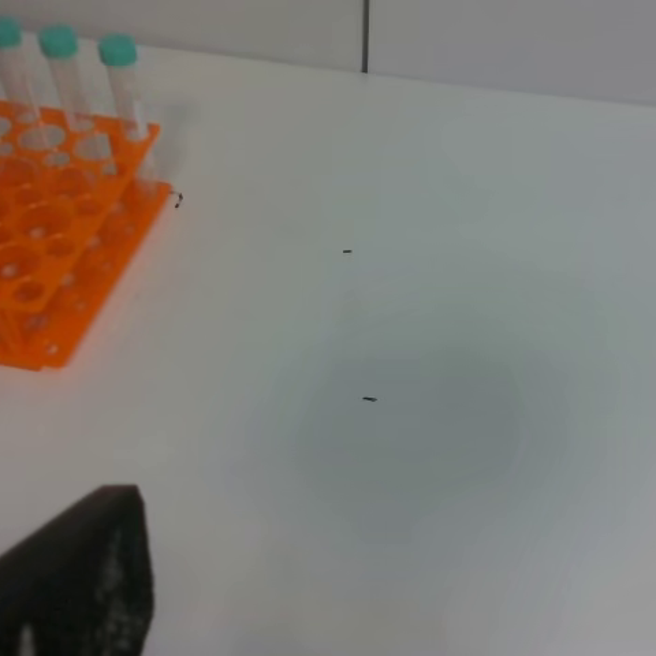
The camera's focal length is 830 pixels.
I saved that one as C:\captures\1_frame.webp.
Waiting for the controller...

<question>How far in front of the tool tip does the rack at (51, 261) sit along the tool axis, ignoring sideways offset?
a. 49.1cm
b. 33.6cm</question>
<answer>b</answer>
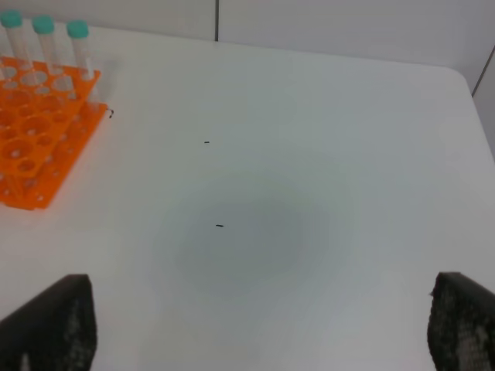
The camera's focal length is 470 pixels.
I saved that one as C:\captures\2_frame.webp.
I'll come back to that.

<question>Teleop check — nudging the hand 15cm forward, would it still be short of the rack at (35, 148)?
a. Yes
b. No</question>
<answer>a</answer>
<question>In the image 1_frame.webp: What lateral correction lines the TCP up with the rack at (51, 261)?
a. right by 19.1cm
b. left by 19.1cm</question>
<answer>b</answer>
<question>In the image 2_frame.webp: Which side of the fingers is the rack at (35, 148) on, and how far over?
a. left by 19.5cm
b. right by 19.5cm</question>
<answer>a</answer>
